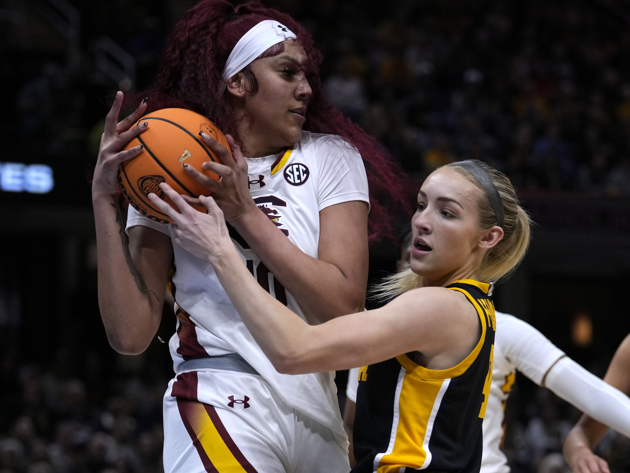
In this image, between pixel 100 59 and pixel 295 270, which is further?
pixel 100 59

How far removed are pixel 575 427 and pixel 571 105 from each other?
19313 mm

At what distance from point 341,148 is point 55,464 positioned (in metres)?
11.4

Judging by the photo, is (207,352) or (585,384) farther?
(585,384)

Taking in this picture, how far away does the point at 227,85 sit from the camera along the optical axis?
16.1 ft

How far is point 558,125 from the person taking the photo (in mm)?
24788

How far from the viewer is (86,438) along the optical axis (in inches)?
660

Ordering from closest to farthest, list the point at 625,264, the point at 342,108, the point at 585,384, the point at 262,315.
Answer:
the point at 262,315
the point at 585,384
the point at 342,108
the point at 625,264

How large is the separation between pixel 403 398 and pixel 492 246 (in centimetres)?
61

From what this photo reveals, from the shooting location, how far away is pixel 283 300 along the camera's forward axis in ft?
15.5

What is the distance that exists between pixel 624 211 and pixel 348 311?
17612mm

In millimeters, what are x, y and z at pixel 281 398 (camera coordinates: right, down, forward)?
(-95, 457, 4546)

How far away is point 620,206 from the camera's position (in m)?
21.7

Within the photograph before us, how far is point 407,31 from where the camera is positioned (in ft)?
91.2

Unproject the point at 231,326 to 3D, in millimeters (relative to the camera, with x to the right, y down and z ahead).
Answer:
(-238, 259, 4616)

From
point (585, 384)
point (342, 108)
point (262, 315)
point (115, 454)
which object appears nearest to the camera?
point (262, 315)

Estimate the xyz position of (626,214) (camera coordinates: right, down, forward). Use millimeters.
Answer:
(4205, -293, 21759)

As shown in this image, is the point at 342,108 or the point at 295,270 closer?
the point at 295,270

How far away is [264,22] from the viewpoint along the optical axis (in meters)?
4.92

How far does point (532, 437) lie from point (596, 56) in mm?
11128

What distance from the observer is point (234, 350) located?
4.60 meters

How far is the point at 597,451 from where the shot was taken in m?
18.8

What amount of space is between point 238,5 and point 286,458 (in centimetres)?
154
